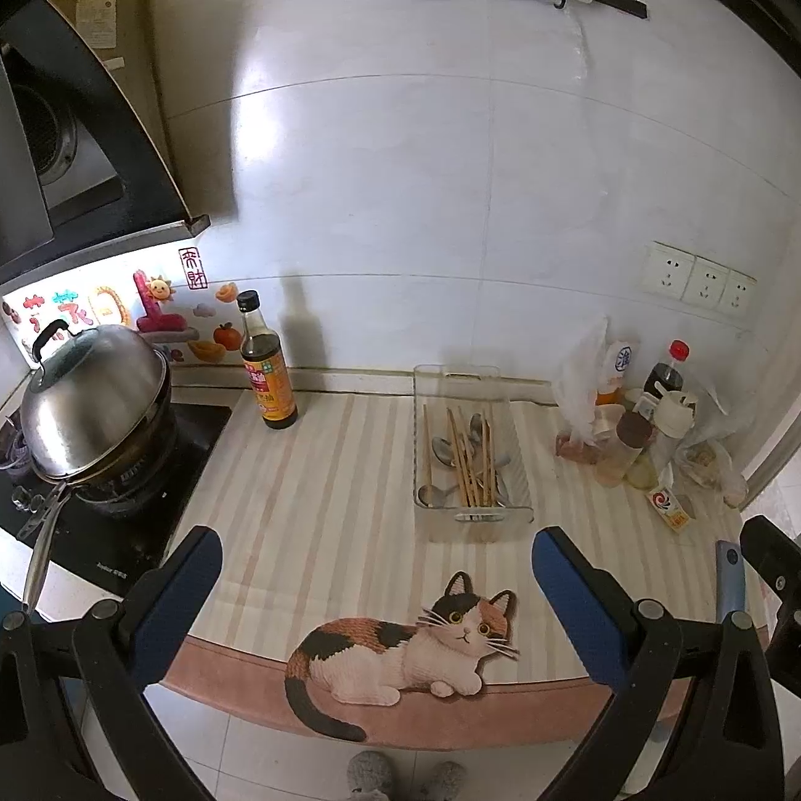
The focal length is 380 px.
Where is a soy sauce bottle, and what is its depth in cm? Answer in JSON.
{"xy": [264, 376], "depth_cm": 53.8}
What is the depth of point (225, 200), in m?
0.443
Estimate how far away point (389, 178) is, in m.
0.409
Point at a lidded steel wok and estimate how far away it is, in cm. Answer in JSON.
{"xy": [95, 406], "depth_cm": 40.3}
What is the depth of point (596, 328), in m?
0.502
